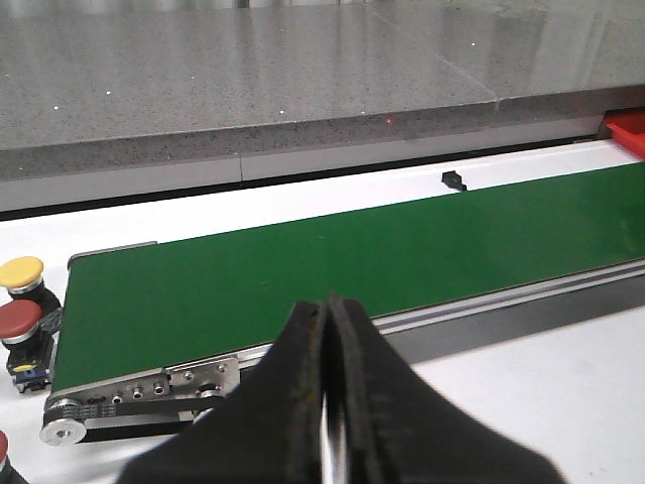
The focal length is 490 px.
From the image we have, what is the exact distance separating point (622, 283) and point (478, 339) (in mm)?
153

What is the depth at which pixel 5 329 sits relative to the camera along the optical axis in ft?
1.257

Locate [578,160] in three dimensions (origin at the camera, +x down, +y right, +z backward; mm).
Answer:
(-89, 388, -757)

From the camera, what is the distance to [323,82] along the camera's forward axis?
754 mm

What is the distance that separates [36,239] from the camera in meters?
0.589

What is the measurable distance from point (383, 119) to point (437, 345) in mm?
338

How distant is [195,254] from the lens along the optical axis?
46.8cm

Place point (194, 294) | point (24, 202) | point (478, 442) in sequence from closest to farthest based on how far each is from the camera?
point (478, 442) < point (194, 294) < point (24, 202)

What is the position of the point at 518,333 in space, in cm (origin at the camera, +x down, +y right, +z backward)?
(10.9, 18.7, -47.6)

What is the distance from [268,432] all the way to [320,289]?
36.8cm

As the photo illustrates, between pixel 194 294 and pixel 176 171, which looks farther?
pixel 176 171

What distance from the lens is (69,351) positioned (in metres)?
0.373

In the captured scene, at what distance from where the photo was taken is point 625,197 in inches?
21.60

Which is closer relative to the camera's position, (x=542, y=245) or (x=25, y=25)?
(x=542, y=245)

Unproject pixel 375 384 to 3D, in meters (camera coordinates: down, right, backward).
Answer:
(0.026, 0.008, -0.079)

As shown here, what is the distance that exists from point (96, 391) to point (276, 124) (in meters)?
0.390

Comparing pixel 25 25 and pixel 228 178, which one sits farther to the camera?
pixel 25 25

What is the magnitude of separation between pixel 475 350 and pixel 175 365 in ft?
0.886

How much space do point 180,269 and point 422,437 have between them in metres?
0.412

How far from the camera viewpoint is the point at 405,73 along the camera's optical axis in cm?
79.0

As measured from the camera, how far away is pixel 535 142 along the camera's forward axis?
79.1 cm

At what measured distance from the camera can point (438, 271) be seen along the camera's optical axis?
17.67 inches

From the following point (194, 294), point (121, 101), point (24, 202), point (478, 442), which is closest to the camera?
point (478, 442)
